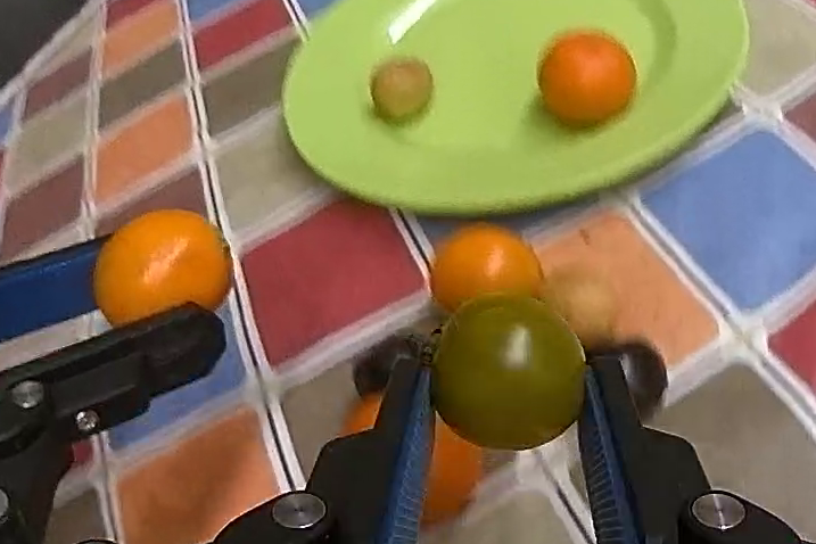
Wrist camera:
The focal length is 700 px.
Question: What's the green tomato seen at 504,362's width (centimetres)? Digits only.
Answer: 2.5

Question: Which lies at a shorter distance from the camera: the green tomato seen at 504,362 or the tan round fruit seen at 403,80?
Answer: green tomato

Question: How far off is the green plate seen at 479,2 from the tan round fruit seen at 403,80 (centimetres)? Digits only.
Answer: 9.3

